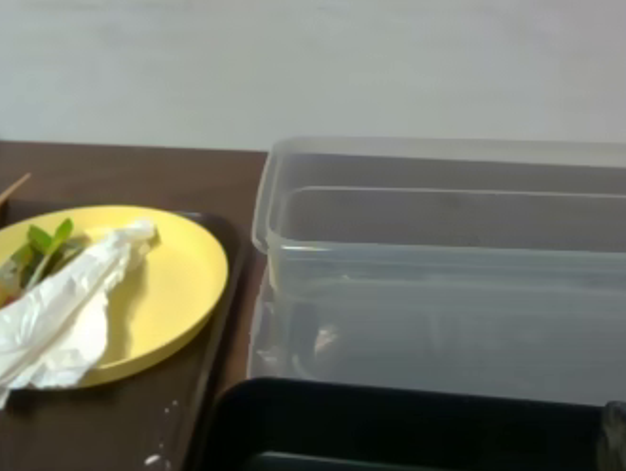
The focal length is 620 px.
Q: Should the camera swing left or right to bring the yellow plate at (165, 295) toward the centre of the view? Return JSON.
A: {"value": "left"}
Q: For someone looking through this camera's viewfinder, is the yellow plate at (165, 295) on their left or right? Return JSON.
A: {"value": "left"}
